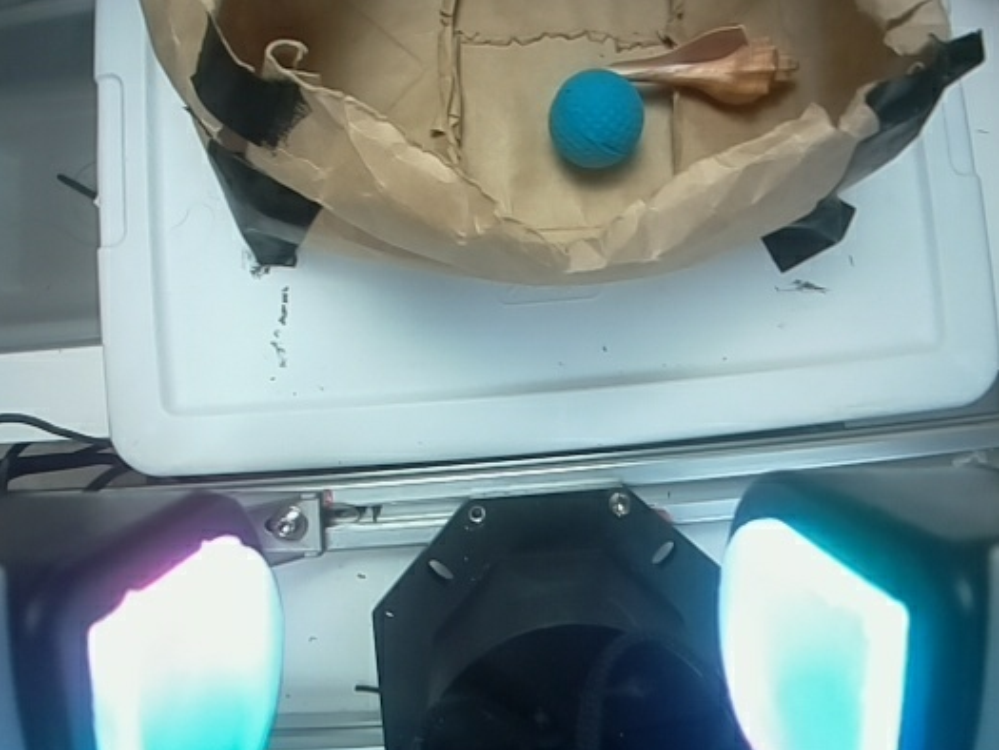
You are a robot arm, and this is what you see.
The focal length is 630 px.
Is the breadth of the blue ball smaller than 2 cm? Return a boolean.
False

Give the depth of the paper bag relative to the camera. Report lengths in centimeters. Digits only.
15.7

